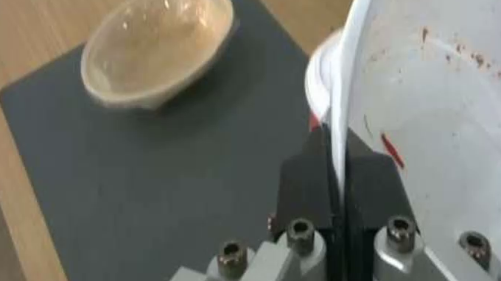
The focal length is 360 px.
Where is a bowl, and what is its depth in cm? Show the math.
Location: (166, 35)
Opposite edges: (127, 0), (187, 85)
Span in pixels = √((187 - 127)² + (85 - 0)²) = 104 px
True span ≈ 15.0 cm
Depth = focal length × true span / span in pixels = 360 × 15.0 / 104 = 51.9 cm
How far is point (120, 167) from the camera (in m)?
0.47
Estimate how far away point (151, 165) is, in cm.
47.7
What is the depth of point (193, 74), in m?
0.47
